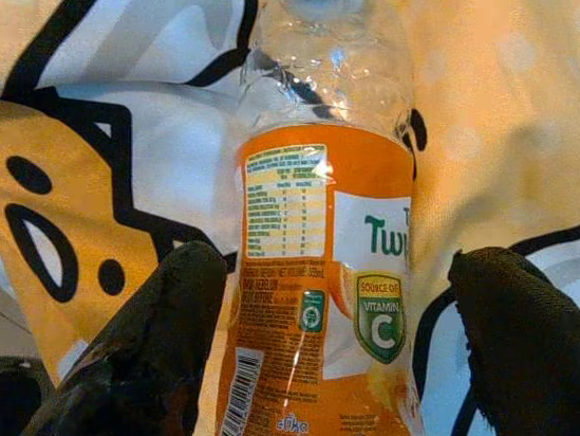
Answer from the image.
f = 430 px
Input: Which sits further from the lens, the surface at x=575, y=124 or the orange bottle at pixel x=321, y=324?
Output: surface at x=575, y=124
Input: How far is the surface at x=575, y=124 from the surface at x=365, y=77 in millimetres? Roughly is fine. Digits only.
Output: 71
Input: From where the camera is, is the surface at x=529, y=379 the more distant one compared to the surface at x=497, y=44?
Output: No
